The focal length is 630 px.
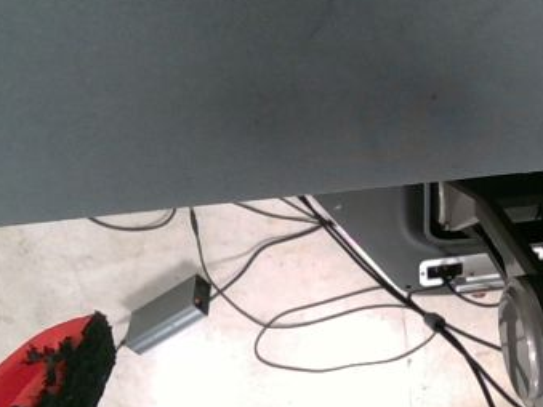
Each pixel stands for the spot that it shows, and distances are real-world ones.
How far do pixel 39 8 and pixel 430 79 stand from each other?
12.2 centimetres

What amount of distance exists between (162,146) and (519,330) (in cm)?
42.9

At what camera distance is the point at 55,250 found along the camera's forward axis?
4.280 feet

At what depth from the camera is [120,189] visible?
0.232 m

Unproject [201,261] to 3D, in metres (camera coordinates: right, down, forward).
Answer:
(-0.140, 0.120, 1.317)

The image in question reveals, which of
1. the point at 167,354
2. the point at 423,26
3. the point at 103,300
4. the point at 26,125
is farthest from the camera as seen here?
the point at 167,354

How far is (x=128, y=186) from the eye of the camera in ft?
0.758

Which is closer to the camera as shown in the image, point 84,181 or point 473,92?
point 473,92

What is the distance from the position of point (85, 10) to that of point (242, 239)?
3.570 feet

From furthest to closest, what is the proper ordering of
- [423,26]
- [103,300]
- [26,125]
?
[103,300] > [26,125] > [423,26]

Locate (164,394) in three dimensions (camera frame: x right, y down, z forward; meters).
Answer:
(-0.255, 0.464, 1.563)

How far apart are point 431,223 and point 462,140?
700 millimetres

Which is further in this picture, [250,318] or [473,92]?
[250,318]

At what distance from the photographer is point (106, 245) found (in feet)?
4.256

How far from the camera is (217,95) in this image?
0.688 feet

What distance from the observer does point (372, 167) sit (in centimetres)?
22.6

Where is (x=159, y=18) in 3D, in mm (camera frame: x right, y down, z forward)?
(-33, -56, 195)

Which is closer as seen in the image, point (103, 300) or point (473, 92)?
point (473, 92)

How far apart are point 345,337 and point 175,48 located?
130.4 cm

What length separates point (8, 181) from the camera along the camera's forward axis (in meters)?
0.231

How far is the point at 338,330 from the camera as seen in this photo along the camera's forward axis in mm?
1427

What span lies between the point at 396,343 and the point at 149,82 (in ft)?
4.389

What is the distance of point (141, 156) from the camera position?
0.224 metres
